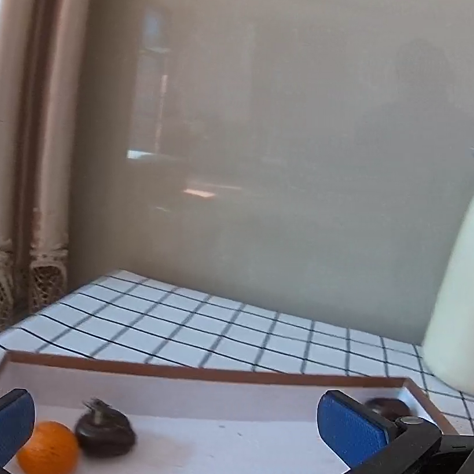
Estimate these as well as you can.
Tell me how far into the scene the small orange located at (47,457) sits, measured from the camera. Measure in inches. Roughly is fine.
9
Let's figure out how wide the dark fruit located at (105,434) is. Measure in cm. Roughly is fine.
4
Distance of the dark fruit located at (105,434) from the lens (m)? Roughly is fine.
0.27
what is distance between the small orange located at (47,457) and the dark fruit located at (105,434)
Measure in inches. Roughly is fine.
2
